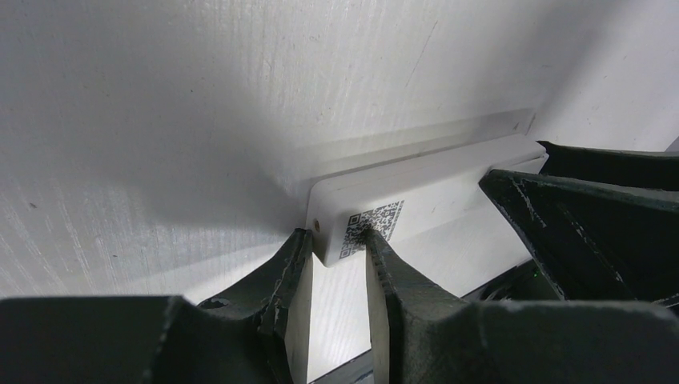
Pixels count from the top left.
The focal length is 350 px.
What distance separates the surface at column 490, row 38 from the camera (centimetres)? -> 14.2 cm from the camera.
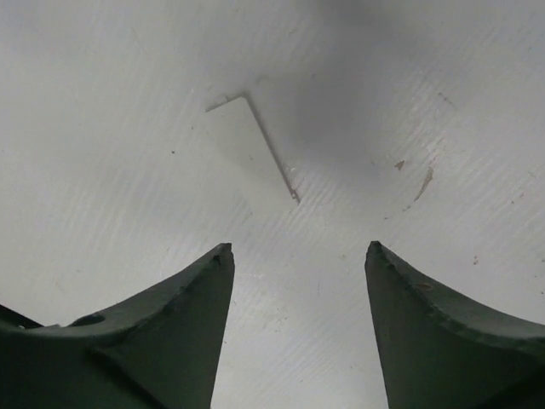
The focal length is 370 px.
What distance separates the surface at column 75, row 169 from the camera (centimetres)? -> 20.6 cm from the camera.
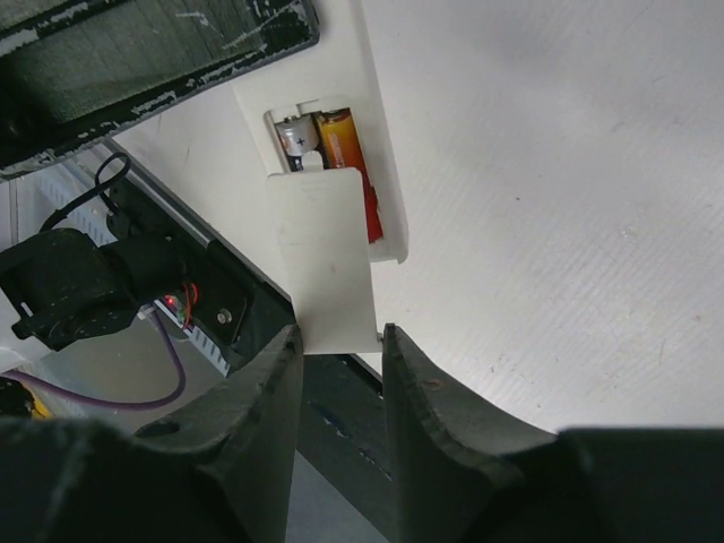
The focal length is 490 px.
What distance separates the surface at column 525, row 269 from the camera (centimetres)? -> 28.7 cm from the camera.
